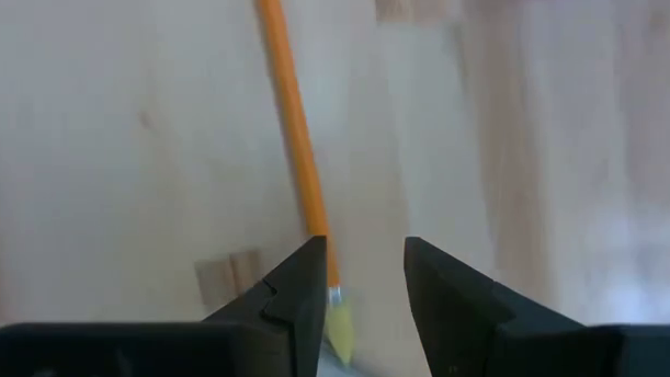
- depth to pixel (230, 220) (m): 0.13
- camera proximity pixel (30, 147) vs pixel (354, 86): pixel (30, 147)
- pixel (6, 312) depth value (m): 0.11
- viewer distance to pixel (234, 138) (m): 0.13
